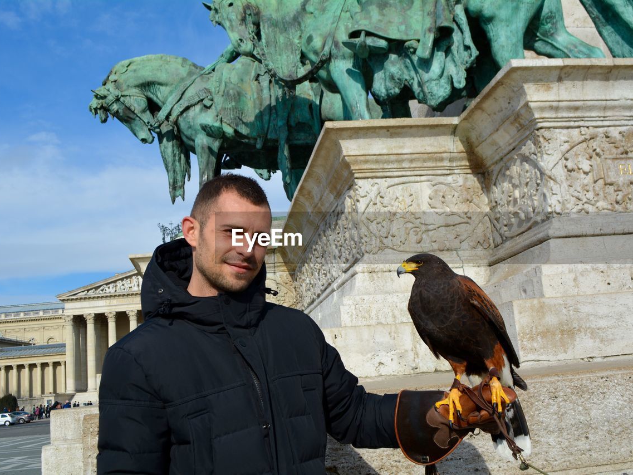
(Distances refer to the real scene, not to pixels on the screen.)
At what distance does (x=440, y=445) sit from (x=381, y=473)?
82cm

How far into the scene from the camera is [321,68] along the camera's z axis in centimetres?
680

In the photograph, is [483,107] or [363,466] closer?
[363,466]

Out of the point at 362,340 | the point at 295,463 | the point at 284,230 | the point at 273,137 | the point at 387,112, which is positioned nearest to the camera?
the point at 295,463

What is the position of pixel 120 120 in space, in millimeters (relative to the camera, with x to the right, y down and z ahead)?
(-3687, -2211, 11875)

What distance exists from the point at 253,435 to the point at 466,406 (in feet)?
1.78

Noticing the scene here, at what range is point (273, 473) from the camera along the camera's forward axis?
146cm

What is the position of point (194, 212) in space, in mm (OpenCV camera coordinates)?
(-336, -69, 1729)

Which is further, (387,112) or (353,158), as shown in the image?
(387,112)

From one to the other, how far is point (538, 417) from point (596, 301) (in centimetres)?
132

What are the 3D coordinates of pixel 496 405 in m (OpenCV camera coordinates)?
(0.44, 0.41, 1.55)

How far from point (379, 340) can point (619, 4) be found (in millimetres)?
4259

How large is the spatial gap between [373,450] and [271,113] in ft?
26.1

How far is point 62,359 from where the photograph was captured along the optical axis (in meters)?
76.8

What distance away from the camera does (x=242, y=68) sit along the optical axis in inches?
394

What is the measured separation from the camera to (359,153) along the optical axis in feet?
16.8

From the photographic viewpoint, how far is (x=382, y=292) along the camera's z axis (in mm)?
4844

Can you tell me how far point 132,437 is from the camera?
1389 mm

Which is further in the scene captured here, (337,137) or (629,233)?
(337,137)

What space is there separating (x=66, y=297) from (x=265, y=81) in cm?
6329

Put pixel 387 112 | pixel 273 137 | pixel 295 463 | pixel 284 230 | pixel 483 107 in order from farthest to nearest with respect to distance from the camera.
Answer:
pixel 273 137, pixel 284 230, pixel 387 112, pixel 483 107, pixel 295 463

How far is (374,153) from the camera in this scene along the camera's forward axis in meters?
5.11

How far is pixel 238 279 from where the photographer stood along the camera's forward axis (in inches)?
64.3
